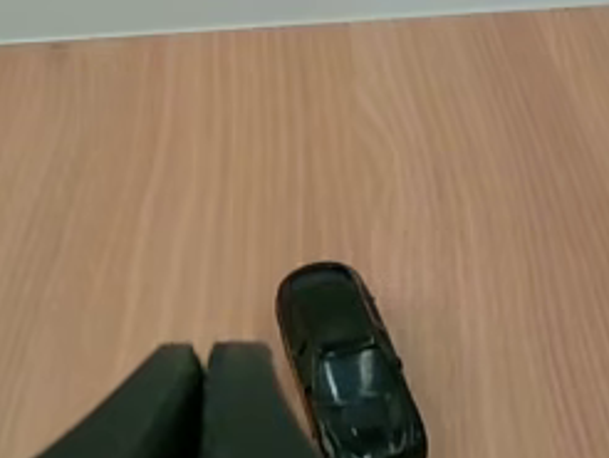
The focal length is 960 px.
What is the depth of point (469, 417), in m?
0.261
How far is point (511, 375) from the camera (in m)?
0.272
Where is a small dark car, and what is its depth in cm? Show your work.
Location: (365, 414)
Endpoints: (301, 387), (398, 355)
Apparent span = sqrt((398 - 301)^2 + (387 - 355)^2) = 102 px
Actual span ≈ 2.7 cm
Depth = focal length * actual span / apparent span = 960 * 2.7 / 102 = 25.4 cm
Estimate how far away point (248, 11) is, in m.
0.435
